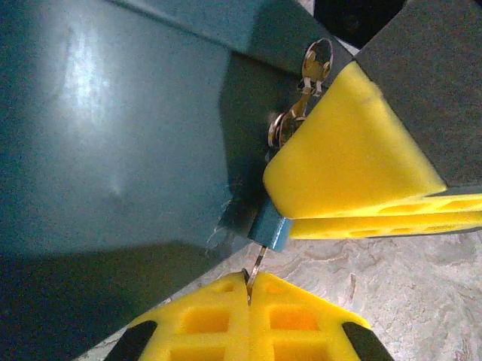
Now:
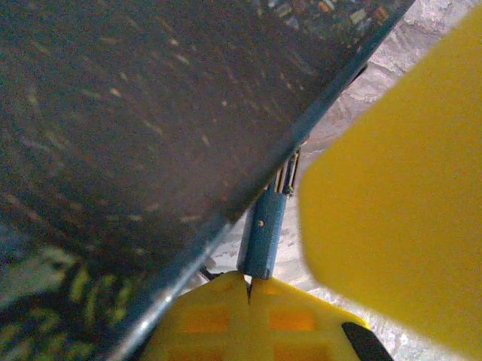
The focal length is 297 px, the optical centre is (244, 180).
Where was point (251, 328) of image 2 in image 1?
on the gripper
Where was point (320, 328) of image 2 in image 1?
on the gripper
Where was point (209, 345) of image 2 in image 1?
on the gripper
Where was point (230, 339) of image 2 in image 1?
on the gripper
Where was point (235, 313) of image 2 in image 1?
on the gripper
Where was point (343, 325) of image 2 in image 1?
on the gripper
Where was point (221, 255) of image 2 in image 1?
out of view
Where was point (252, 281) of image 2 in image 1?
on the gripper
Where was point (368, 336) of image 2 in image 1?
on the gripper
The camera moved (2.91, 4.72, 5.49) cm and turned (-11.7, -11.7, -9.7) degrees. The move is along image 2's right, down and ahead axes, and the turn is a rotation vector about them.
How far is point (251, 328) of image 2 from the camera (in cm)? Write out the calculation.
In image 1: it moves with the camera, so can't triangulate
Estimated depth ≈ 6.1 cm
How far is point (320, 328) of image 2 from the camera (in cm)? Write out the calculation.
In image 1: it moves with the camera, so can't triangulate
Estimated depth ≈ 6.2 cm
